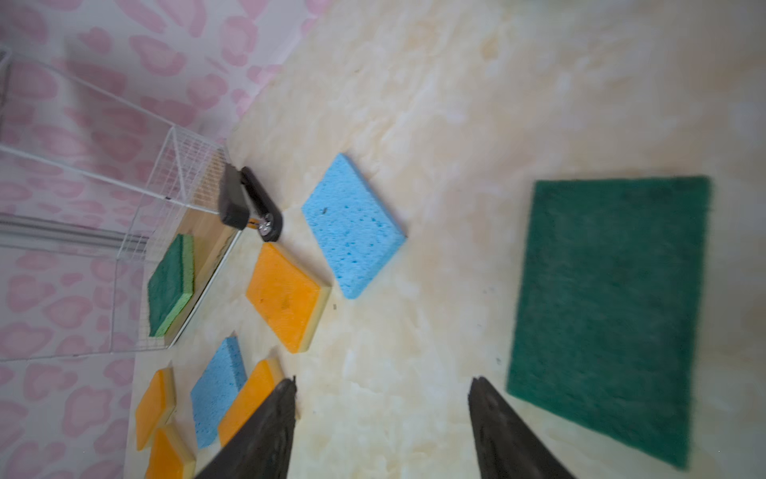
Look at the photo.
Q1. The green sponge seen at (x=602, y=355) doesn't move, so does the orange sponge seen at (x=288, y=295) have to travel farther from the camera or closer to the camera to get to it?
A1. closer

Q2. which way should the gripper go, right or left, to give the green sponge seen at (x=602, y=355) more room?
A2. left

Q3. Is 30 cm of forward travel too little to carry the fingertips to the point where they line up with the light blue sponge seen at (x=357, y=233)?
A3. no

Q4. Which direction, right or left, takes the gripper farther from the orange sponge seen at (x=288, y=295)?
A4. right

